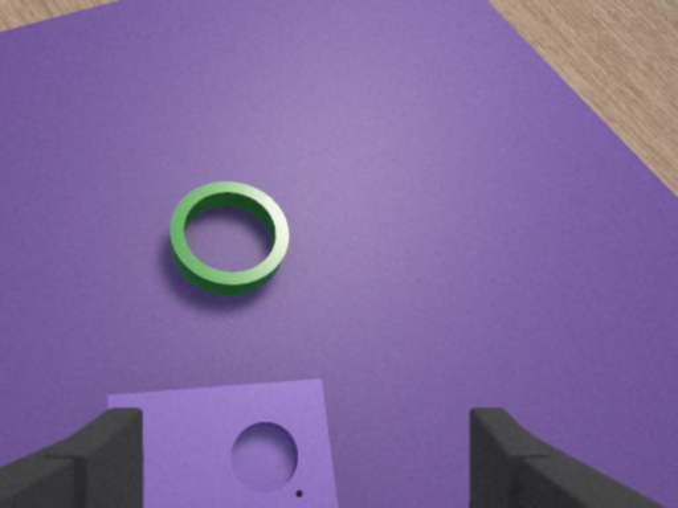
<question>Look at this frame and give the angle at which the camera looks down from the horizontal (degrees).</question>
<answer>approximately 59°</answer>
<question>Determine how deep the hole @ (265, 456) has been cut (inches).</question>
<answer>approximately 0.5 in</answer>
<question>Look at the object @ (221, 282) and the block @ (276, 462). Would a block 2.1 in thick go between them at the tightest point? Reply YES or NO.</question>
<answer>YES</answer>
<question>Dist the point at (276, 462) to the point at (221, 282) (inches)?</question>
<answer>approximately 5.6 in</answer>
